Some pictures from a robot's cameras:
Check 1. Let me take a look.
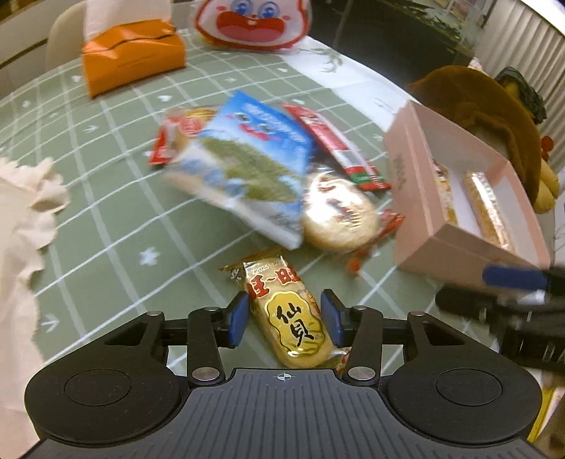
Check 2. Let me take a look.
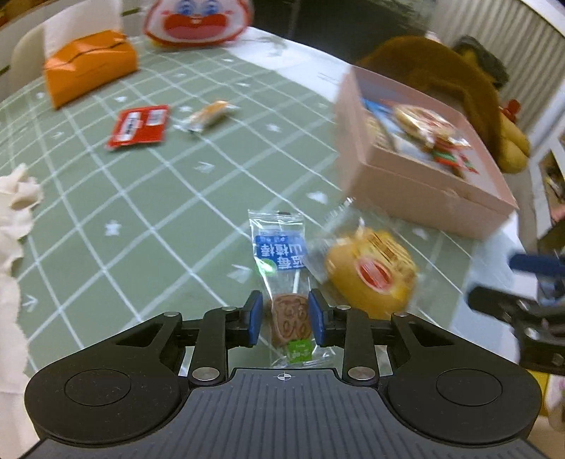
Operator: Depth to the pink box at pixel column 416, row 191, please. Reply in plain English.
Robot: About 20.6 cm.
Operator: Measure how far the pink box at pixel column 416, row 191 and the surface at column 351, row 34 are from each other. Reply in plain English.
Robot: About 205.9 cm.
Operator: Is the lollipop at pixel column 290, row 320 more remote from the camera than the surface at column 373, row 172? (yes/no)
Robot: no
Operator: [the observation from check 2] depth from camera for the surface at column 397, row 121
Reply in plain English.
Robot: The surface at column 397, row 121 sits about 25.9 cm away.
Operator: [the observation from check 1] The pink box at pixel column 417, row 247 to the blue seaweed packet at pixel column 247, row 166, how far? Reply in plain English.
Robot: That's roughly 13.8 cm.
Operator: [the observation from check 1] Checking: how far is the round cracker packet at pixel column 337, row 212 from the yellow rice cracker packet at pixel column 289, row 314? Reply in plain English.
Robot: Close to 9.6 cm.
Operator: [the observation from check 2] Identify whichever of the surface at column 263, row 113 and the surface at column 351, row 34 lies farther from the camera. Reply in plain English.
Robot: The farther one is the surface at column 351, row 34.
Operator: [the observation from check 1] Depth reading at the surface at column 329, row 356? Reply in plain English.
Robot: Estimated at 13.9 cm.
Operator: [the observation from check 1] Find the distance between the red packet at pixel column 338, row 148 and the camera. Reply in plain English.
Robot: Roughly 24.9 cm.
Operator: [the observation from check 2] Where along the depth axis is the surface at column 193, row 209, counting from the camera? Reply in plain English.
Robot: The surface at column 193, row 209 sits about 20.4 cm away.
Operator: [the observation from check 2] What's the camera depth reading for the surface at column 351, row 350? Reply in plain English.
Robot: Approximately 7.1 cm.
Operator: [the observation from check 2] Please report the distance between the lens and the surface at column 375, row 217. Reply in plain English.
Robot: Approximately 23.3 cm.
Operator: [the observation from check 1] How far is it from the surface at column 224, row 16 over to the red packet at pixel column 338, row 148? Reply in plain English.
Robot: 32.3 cm
